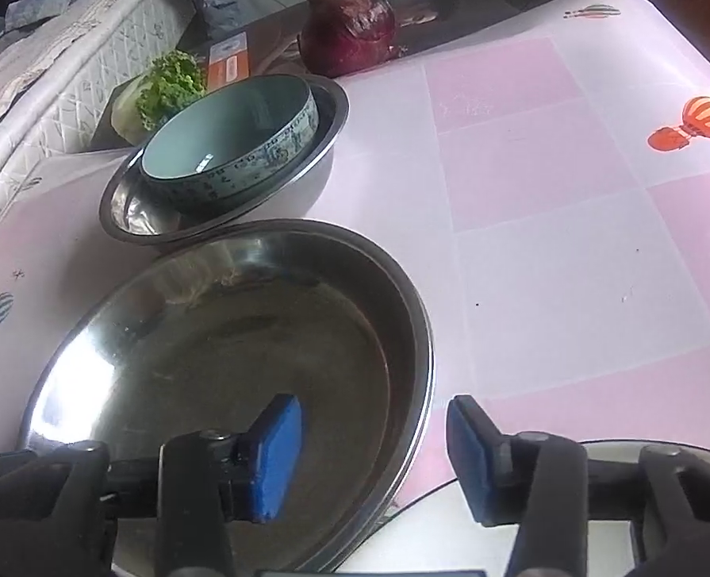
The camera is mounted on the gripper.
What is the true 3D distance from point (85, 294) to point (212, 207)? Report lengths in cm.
Roughly 13.2 cm

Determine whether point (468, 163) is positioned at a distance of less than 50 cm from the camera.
Yes

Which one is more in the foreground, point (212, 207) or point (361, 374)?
Point (361, 374)

